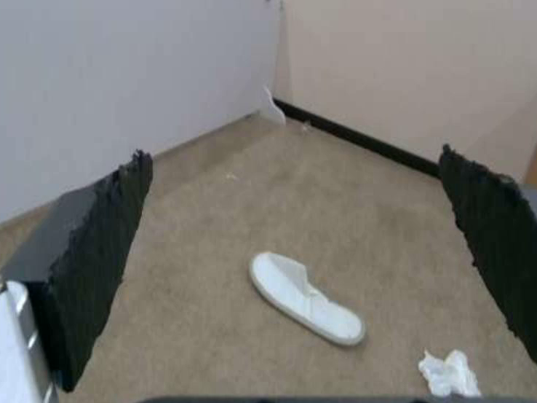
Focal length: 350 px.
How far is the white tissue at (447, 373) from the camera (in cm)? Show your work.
Real span ~ 10.4 cm
Edge pixels: (420, 373), (474, 373)
Span in pixels = 474 - 420 = 54 px
Depth = focal length * real span / span in pixels = 350 * 10.4 / 54 = 67.4 cm
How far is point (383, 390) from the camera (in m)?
0.629
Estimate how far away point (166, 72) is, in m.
1.063
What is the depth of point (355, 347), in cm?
68.7
